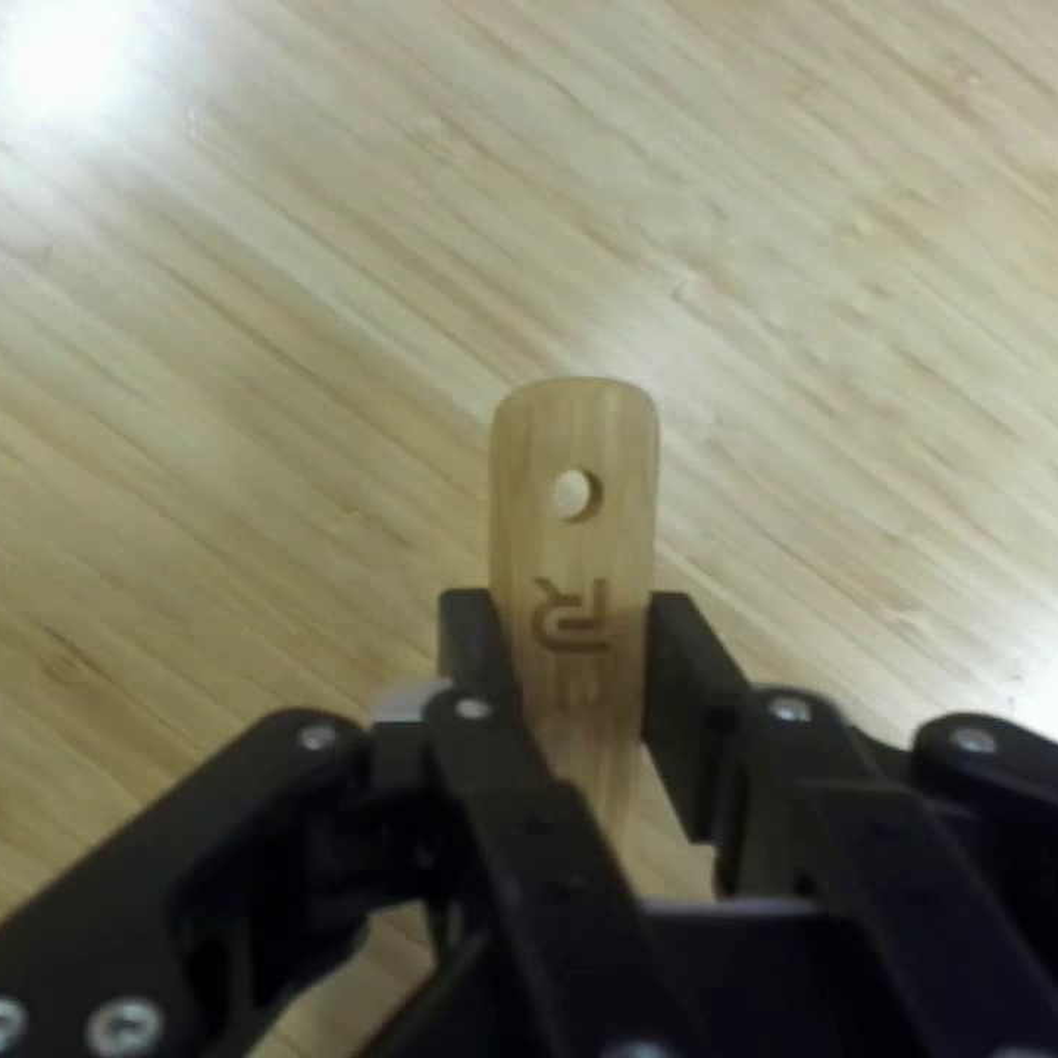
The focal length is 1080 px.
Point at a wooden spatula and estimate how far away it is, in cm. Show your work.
Location: (573, 559)
Endpoints: (493, 598), (647, 605)
Apparent size = sqrt((647 - 493)**2 + (605 - 598)**2) = 154 px
Real size ~ 2.3 cm
Distance = focal length * real size / apparent size = 1080 * 2.3 / 154 = 16.1 cm
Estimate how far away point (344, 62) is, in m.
0.215
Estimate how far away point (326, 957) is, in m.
0.120
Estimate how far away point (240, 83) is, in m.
0.213
